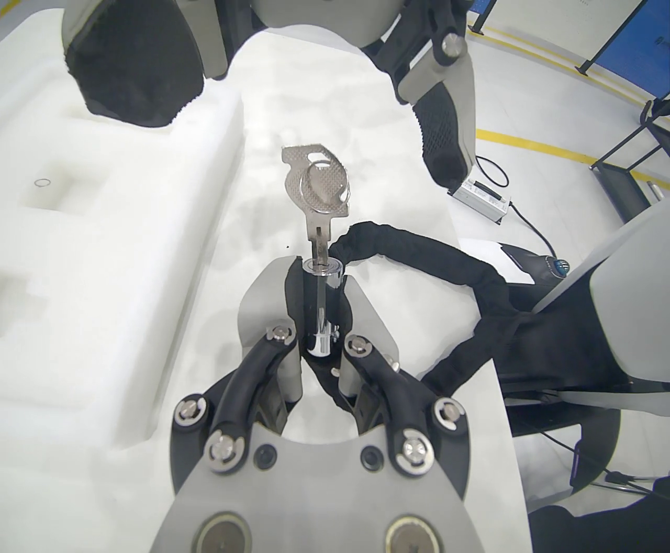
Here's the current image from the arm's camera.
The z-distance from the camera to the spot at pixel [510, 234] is one hundred twenty-one centimetres.
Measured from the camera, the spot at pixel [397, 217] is twenty-eight centimetres away.
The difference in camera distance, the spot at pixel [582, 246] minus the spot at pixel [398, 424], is one hundred twenty-two centimetres.
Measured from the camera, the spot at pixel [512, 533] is seventeen centimetres away.
